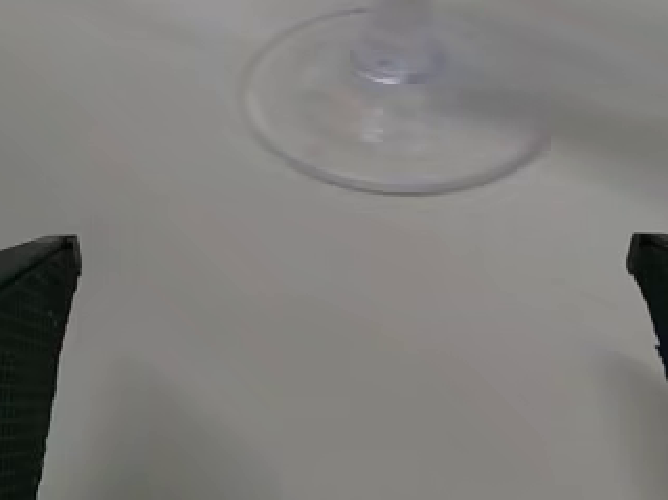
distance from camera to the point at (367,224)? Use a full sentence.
Measured from the camera, the point at (367,224) is 173 mm away.

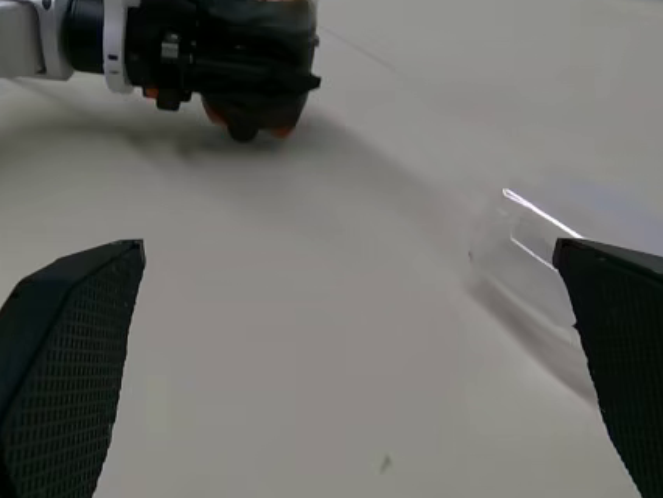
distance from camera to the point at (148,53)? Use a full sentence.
Measured from the camera, the point at (148,53) is 311 mm away.

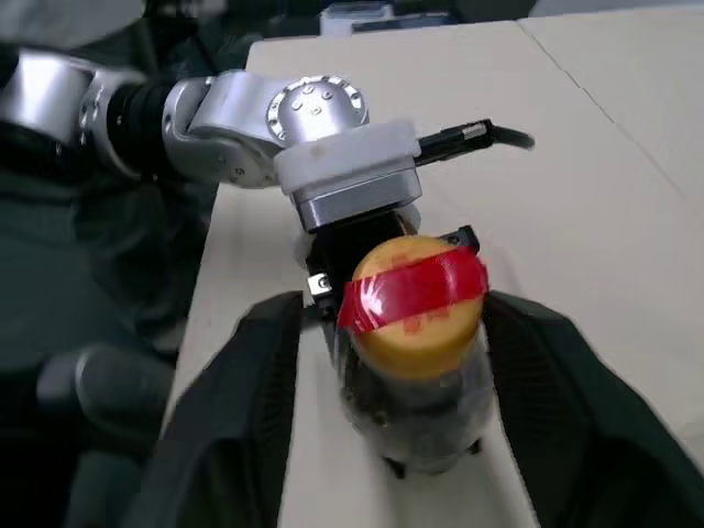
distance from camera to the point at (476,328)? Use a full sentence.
Measured from the camera, the point at (476,328) is 97 mm away.

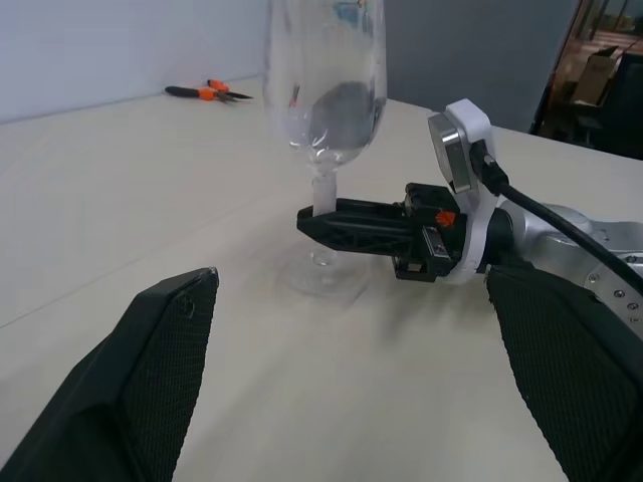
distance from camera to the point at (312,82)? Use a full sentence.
Measured from the camera, the point at (312,82) is 204 mm away.

